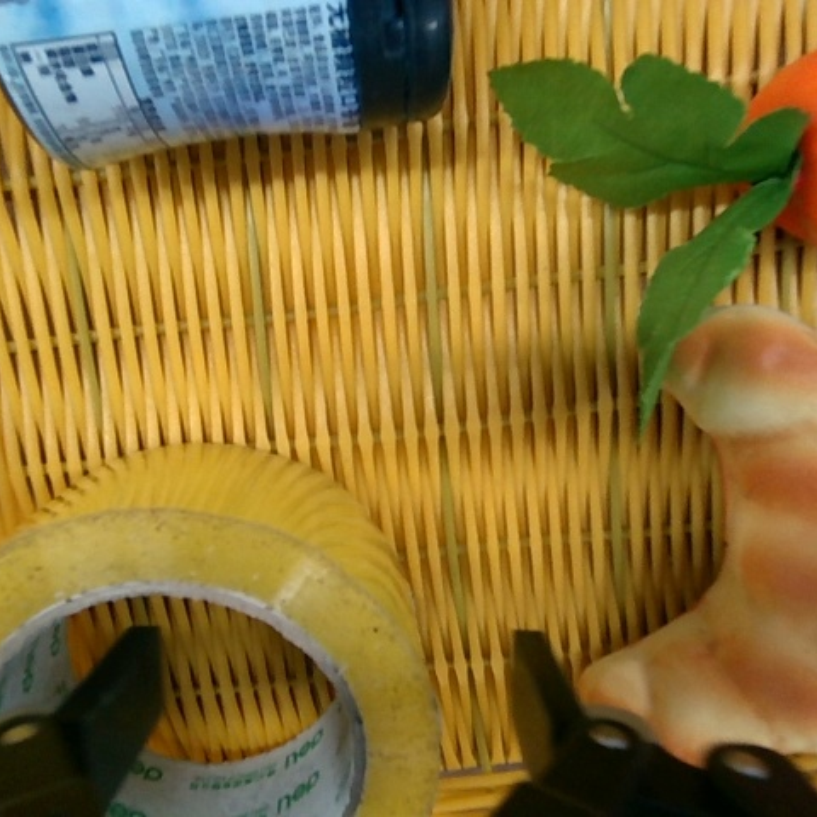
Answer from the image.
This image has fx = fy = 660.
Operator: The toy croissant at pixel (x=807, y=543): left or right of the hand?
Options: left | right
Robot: right
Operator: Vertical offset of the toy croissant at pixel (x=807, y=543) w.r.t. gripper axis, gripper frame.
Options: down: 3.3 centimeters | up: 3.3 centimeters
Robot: up: 3.3 centimeters
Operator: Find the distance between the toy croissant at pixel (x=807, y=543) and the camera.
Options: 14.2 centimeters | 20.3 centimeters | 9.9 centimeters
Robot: 14.2 centimeters
